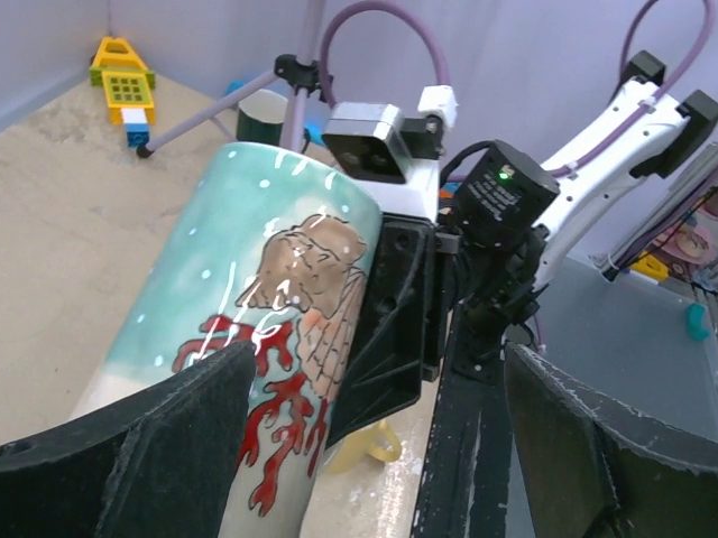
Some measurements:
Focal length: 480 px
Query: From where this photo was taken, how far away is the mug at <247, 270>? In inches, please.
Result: Approx. 6.5 inches
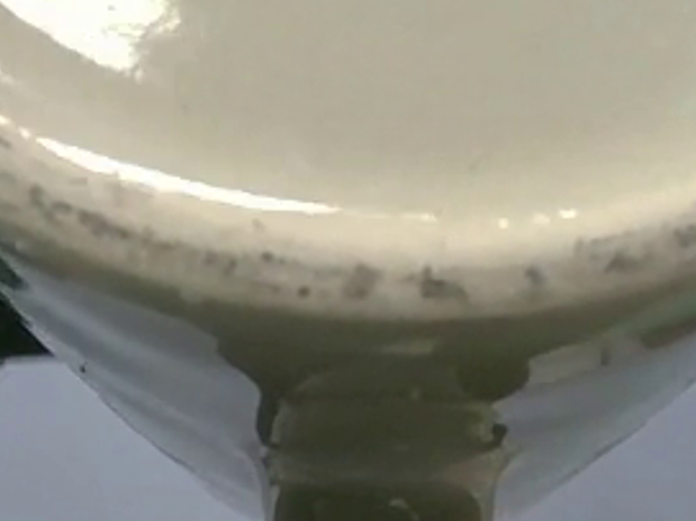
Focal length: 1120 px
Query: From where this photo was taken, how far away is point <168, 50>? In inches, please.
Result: Approx. 2.7 inches
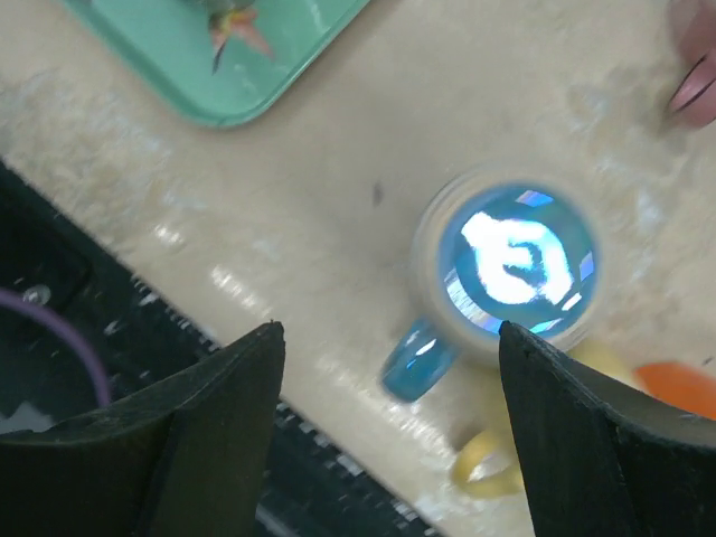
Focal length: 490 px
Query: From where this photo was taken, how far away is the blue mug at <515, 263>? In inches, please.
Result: Approx. 7.3 inches
